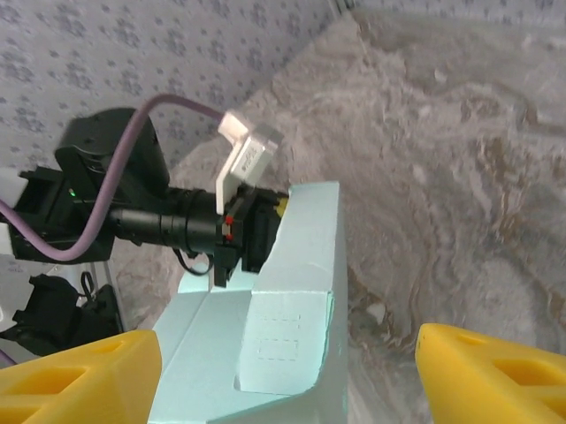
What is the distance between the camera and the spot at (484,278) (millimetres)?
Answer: 328
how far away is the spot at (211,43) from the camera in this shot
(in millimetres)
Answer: 693
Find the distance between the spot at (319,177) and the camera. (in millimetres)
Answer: 507
